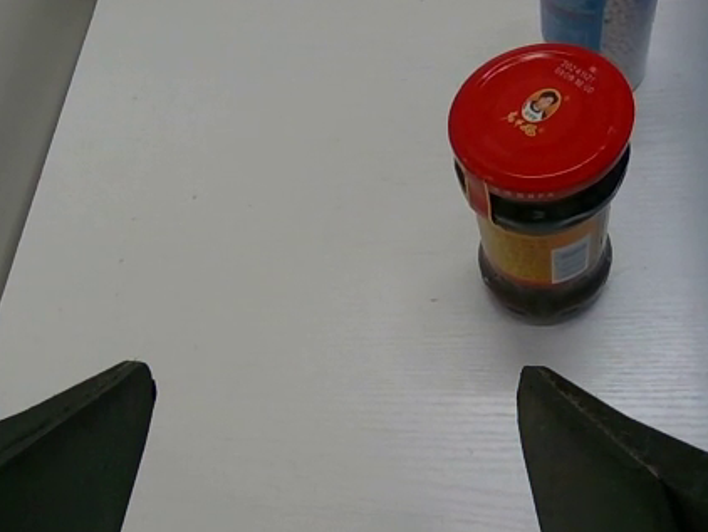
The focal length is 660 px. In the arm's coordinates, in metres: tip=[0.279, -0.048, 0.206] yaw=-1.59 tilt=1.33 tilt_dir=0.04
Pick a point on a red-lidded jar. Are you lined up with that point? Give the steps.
Red-lidded jar: at (544, 114)
Spot straight below the gripper: (439, 504)
Offset right in the picture ≈ 0.061 m
Offset up in the picture ≈ 0.114 m
Picture right, in the arm's axes = (cos(yaw), sin(yaw)) = (cos(-1.59), sin(-1.59)) = (-0.019, -1.000)
Picture up, in the arm's axes = (-sin(yaw), cos(yaw)) = (1.000, -0.019)
Move = offset right * picture right + offset up * picture up = 0.061 * (-0.019, -1.000) + 0.114 * (1.000, -0.019) = (0.113, -0.063) m
Target = tip + move = (0.279, -0.048) + (0.113, -0.063) = (0.392, -0.111) m
Distance to move = sqrt(0.113^2 + (-0.063)^2) = 0.129 m
Lined up (within 0.02 m)? 0.129 >= 0.02, so no
